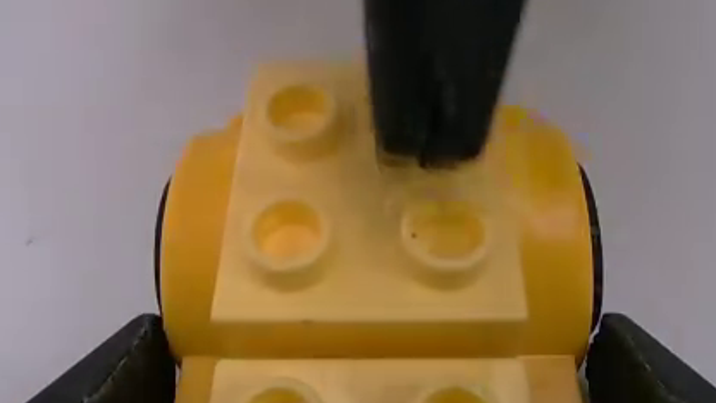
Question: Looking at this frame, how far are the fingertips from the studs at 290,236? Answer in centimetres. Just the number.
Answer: 2.9

